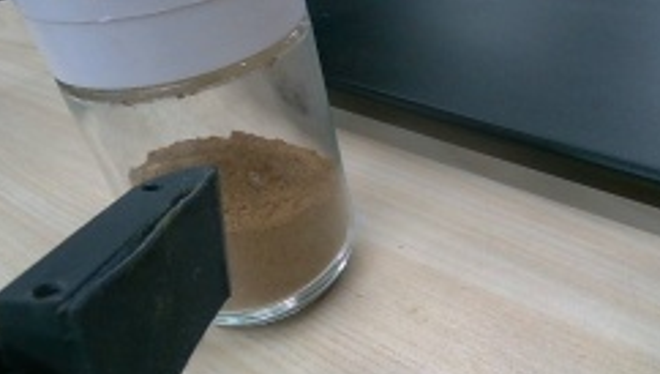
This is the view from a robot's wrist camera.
is the spot at pixel 590,320 more distant from the lens than the spot at pixel 585,6
Answer yes or no.
Answer:
No
The spot at pixel 546,203 and the spot at pixel 200,77: which is further from the camera?
Answer:
The spot at pixel 546,203
Range to the spot at pixel 639,293?
Answer:
16 centimeters
Give me the depth of the spot at pixel 241,165.
Answer:
15 centimeters
Along the viewing direction, how far away is the spot at pixel 115,58?
Answer:
13 centimeters
